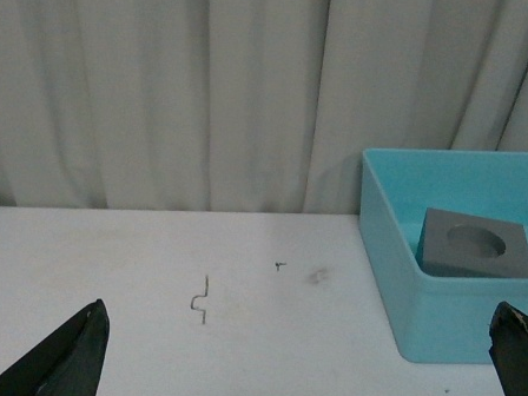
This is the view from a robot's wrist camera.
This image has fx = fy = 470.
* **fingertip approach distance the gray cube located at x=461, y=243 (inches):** 11.1
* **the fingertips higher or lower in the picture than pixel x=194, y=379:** higher
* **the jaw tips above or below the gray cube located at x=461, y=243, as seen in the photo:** below
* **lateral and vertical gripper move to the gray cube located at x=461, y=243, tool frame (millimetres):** right: 191, down: 176
